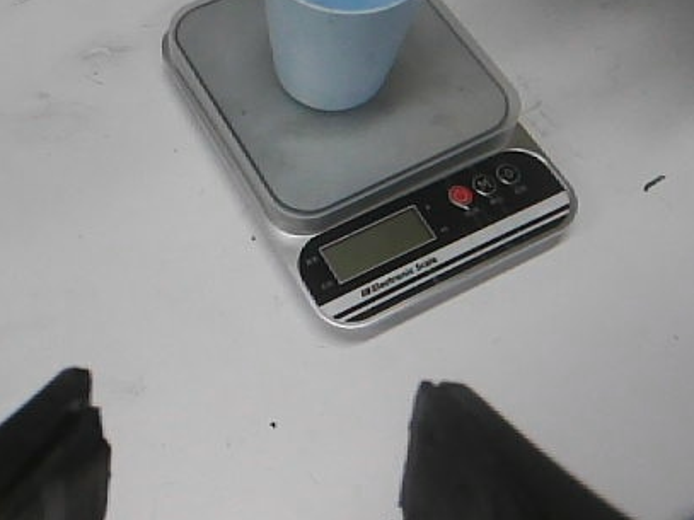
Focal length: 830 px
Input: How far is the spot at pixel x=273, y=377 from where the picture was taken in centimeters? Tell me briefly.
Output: About 38.8 centimeters.
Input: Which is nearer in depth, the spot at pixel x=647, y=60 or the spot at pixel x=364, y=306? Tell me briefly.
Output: The spot at pixel x=364, y=306, I think.
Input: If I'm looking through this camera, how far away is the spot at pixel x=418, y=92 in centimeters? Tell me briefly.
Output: Its depth is about 42.6 centimeters.
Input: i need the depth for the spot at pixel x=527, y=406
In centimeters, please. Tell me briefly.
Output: 39.5 centimeters or so.
